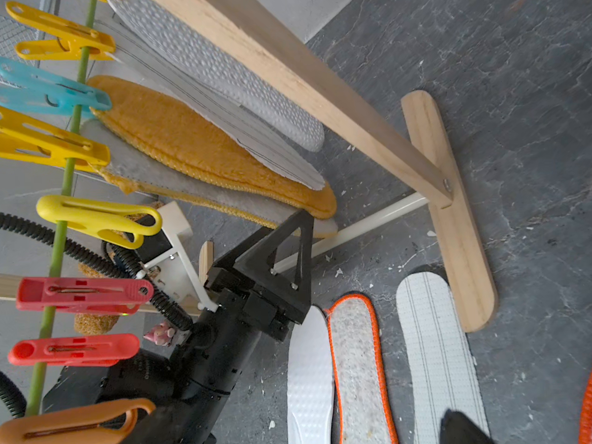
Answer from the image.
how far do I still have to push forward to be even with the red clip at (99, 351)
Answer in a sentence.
The red clip at (99, 351) lies ahead of the gripper tips, along the gripper axis, by 5.4 cm.
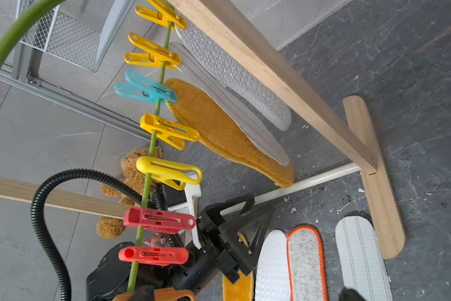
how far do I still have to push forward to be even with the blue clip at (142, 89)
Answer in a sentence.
The blue clip at (142, 89) lies ahead of the gripper tips, along the gripper axis, by 16.0 cm.
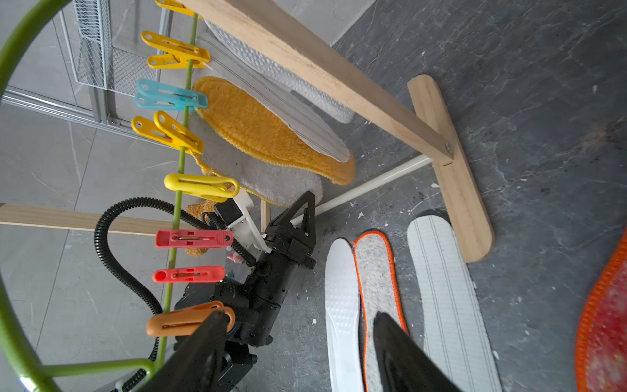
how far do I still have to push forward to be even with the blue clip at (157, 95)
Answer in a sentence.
The blue clip at (157, 95) lies ahead of the gripper tips, along the gripper axis, by 13.5 cm.
